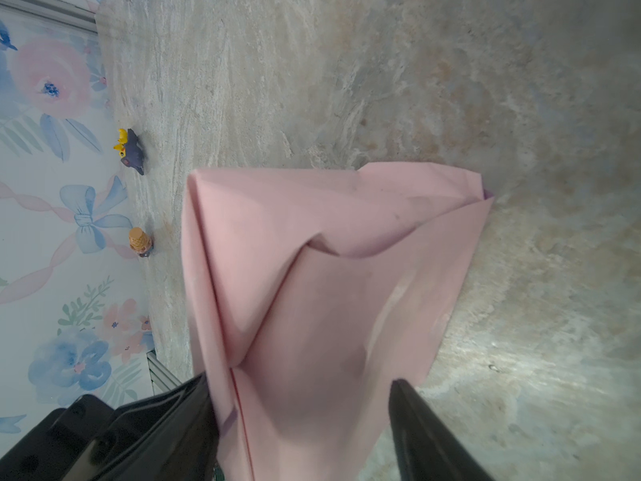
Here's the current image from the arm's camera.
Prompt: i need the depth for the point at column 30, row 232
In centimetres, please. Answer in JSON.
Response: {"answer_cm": 50.7}

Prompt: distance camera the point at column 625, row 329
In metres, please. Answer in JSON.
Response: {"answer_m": 0.134}

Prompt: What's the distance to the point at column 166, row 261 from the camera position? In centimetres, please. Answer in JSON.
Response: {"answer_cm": 48.7}

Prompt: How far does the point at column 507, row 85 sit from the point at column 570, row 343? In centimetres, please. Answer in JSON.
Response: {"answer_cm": 13.0}

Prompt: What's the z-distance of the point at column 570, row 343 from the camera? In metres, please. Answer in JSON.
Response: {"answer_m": 0.147}

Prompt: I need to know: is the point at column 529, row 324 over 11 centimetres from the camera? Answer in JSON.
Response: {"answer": true}

